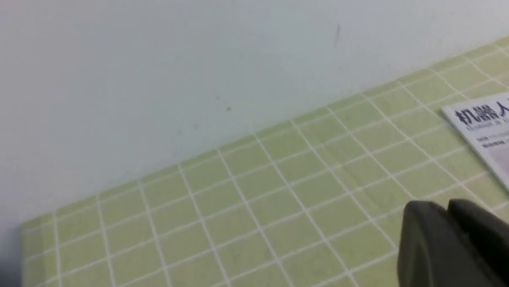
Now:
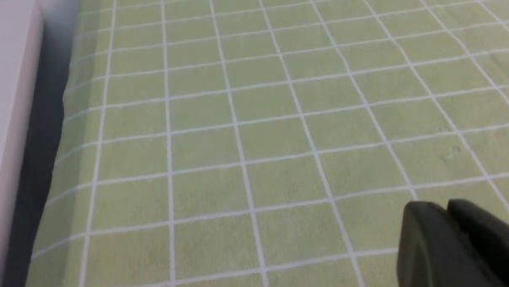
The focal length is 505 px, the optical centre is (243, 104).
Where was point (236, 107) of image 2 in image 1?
out of view
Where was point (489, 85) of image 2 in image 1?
hidden
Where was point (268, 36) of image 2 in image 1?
[210, 256]
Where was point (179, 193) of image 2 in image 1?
out of view
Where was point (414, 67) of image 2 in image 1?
[348, 273]
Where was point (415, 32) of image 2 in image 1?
[342, 226]
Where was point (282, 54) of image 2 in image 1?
[227, 278]
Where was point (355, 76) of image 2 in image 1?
out of view
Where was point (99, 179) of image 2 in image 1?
out of view
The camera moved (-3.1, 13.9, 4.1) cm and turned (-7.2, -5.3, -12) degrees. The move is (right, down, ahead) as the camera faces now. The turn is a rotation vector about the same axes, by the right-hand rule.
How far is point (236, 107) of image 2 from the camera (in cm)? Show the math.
Same point in image 1: out of view, so can't triangulate
Depth ~ 38.5 cm
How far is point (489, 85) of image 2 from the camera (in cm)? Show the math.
Same point in image 1: hidden, so can't triangulate
Depth ~ 38.1 cm
